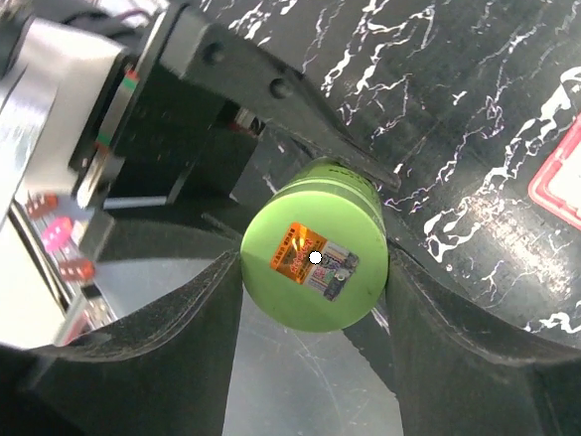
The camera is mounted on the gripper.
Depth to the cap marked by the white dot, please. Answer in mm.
142 millimetres.
